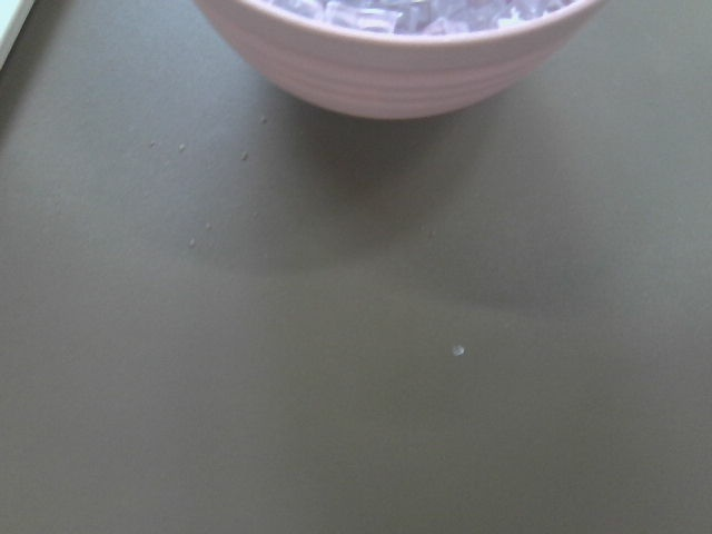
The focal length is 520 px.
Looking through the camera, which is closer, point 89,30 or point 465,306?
point 465,306

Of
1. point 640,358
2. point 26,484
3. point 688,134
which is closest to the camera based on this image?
point 26,484

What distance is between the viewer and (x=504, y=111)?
10.29 inches

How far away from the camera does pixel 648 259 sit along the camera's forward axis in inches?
9.60

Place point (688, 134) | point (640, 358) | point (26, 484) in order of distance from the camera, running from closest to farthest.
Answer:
point (26, 484) < point (640, 358) < point (688, 134)

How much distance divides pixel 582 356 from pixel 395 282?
9.0 centimetres

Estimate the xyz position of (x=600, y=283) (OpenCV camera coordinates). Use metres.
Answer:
(0.113, 0.006, 0.240)

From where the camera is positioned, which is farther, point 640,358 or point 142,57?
point 142,57

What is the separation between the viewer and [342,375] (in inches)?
8.86

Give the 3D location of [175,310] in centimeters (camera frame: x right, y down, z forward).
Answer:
(-8.0, 1.8, 22.9)

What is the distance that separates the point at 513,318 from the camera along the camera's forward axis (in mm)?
234

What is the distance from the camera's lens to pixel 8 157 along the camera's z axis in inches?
9.64

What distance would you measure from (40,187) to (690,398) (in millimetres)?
311

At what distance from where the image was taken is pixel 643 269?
0.243 meters

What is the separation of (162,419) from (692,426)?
0.228m

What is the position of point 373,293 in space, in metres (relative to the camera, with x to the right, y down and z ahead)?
(0.008, 0.010, 0.235)

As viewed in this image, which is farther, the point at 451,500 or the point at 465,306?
the point at 465,306

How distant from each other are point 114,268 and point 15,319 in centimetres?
4.7

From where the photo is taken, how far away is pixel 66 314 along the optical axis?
8.96 inches

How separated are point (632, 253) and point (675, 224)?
0.091 feet

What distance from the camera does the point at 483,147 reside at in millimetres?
256

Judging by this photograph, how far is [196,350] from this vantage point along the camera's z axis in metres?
0.225

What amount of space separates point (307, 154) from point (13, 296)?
14.7 cm
